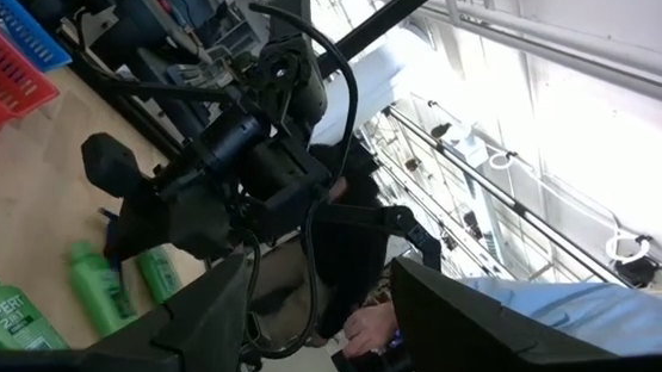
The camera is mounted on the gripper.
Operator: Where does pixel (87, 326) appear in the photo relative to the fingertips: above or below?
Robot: below
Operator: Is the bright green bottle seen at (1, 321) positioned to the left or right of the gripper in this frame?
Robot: left
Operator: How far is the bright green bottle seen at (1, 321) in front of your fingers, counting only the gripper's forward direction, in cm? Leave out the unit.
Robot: 10.1
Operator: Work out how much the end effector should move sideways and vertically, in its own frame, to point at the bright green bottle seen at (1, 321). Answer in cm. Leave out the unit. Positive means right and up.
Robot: (-18.6, -9.4)
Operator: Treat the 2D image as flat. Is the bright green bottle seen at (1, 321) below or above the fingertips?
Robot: below
